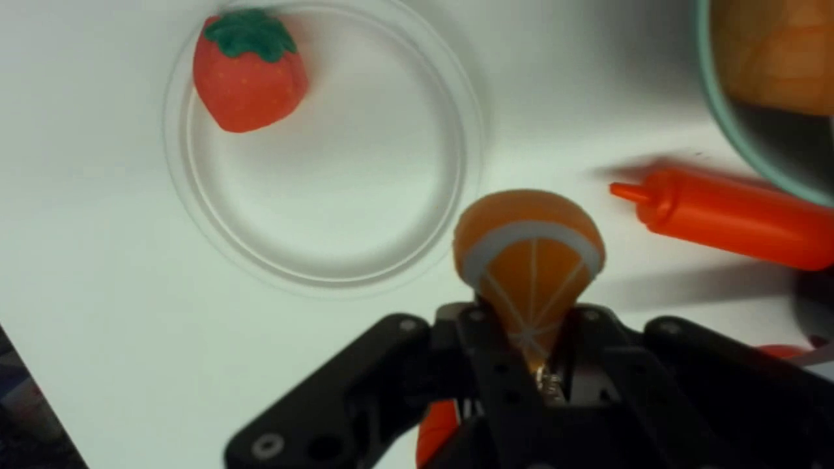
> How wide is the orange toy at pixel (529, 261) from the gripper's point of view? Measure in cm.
Close to 4.1 centimetres.
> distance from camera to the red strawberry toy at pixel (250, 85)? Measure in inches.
8.6 inches, roughly.
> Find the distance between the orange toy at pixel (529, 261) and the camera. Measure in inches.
It's about 5.3 inches away.
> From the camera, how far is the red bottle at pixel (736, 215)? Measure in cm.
Roughly 23.8 centimetres.
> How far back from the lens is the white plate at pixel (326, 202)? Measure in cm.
Estimated at 28.4 centimetres.
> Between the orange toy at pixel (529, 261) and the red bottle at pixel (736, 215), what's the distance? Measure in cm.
About 16.4 centimetres, straight-line.
